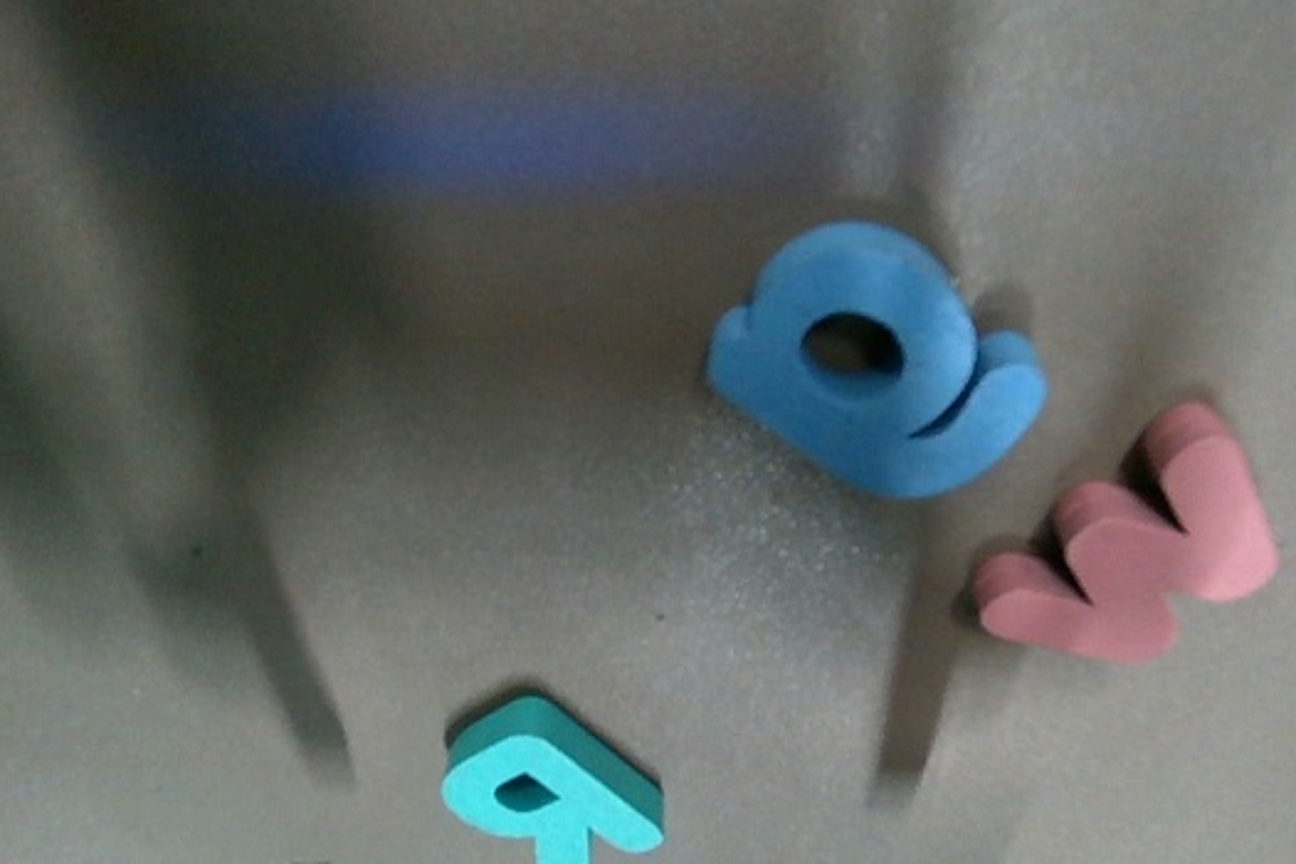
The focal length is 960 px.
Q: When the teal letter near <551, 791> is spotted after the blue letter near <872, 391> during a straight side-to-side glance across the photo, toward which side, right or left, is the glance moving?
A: left
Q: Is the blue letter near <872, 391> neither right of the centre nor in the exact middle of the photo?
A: no
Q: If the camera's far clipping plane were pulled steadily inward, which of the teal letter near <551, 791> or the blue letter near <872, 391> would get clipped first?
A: the teal letter
